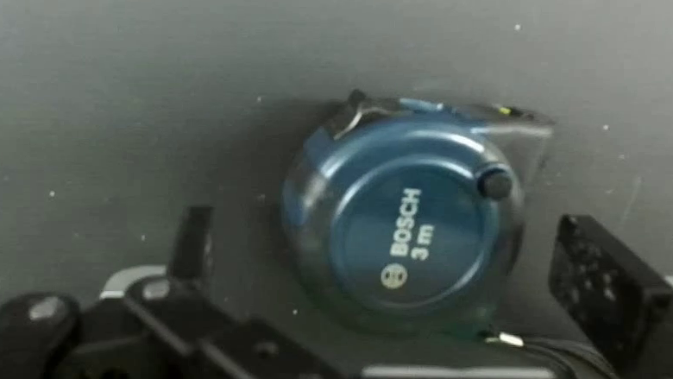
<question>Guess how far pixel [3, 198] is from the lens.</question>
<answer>178 mm</answer>
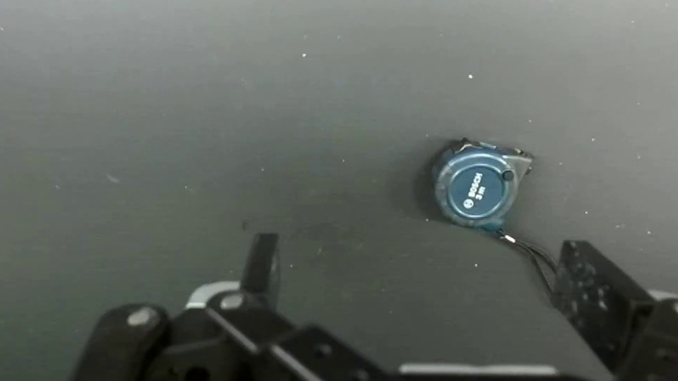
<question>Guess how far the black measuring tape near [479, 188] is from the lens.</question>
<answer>370 mm</answer>
